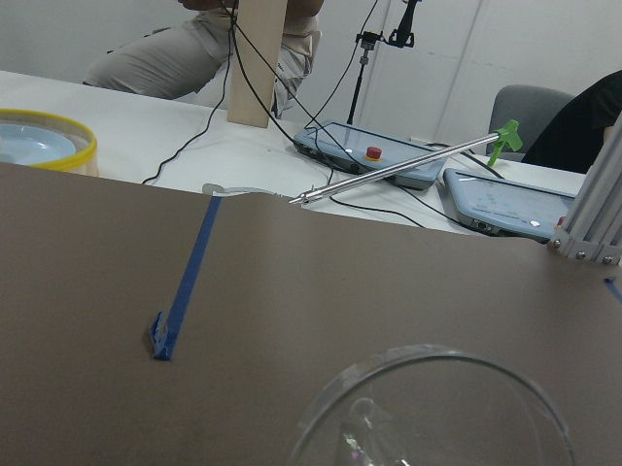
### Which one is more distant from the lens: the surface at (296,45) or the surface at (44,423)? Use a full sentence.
Between the surface at (296,45) and the surface at (44,423), the greater distance from the camera belongs to the surface at (296,45).

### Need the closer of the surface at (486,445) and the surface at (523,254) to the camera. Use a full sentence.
In the depth comparison of the surface at (486,445) and the surface at (523,254), the closer one is the surface at (486,445).

